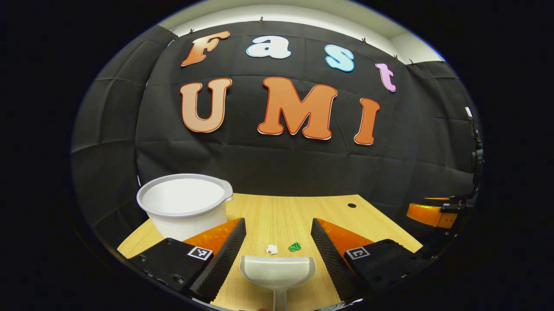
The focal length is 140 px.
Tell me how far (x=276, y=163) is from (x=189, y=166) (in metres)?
0.50

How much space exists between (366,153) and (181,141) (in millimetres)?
1078

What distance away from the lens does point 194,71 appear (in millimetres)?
543

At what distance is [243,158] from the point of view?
0.69 m

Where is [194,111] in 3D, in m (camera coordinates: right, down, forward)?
(-0.425, -0.269, 0.587)

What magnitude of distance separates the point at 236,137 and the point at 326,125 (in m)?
0.44

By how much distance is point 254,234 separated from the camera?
1.387ft

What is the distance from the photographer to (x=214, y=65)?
0.55 meters

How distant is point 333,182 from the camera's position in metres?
0.73

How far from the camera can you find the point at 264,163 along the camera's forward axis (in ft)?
2.29

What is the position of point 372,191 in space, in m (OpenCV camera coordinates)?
(0.651, 0.264, 0.755)

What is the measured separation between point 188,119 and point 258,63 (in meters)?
0.50

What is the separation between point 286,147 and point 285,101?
10.20 inches

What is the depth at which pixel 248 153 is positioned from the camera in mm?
688

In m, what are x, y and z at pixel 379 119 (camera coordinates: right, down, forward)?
(0.654, -0.279, 0.670)

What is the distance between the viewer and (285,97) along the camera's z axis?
1.980 feet

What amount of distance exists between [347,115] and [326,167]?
34.1 centimetres

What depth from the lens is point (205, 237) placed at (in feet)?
0.30
